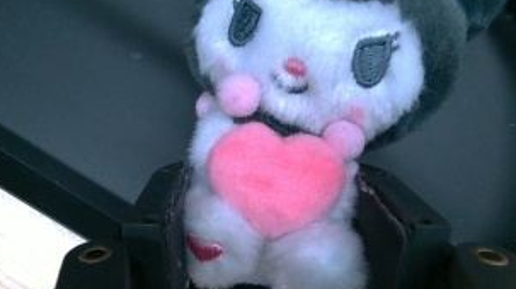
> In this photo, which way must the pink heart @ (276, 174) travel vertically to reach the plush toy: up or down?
up
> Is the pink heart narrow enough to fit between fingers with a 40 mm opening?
yes
